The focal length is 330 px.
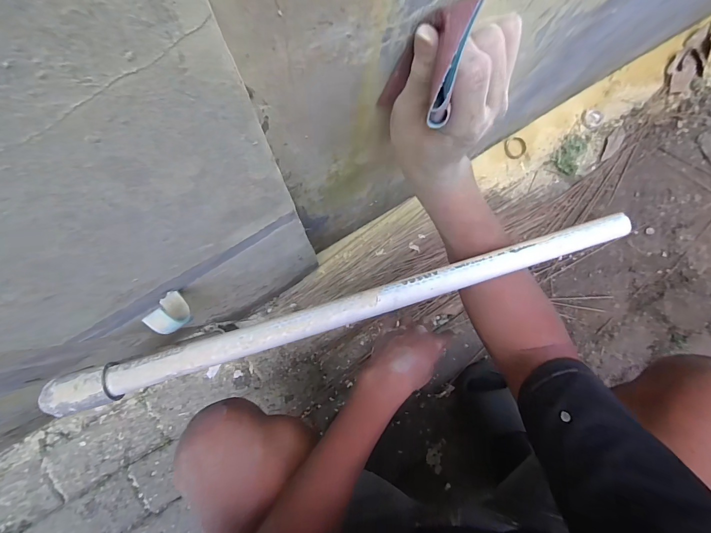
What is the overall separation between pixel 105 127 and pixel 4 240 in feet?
0.206

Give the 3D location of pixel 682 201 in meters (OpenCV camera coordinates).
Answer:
(0.769, -0.153, 0.782)

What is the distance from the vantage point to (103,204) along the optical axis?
0.132 meters

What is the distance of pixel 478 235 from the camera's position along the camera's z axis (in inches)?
11.91

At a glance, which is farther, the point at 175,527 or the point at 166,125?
the point at 175,527

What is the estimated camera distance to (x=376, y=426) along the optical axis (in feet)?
1.119

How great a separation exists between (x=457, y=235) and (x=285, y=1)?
22.5cm

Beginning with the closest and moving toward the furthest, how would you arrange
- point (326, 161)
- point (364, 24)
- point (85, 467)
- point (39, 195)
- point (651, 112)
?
point (39, 195), point (364, 24), point (326, 161), point (85, 467), point (651, 112)

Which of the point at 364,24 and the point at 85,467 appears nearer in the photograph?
the point at 364,24

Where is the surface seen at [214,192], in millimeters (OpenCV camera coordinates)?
(-74, -39, 175)

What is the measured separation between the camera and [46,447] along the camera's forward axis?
0.600 metres

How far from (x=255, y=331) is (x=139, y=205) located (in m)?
0.132

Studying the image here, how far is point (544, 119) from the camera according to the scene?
0.757m

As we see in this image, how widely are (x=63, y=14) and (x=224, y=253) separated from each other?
0.206 meters

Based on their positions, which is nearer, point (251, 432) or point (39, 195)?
point (39, 195)

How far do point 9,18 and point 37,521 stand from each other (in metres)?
0.863

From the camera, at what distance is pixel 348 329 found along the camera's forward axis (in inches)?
27.67

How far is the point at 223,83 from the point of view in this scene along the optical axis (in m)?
0.114

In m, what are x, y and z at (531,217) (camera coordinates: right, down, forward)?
(0.401, -0.112, 0.758)

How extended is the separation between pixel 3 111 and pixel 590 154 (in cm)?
96.9

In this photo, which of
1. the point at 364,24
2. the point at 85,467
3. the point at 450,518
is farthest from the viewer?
the point at 85,467

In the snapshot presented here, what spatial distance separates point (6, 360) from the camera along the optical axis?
27.6 cm

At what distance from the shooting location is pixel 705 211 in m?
0.777
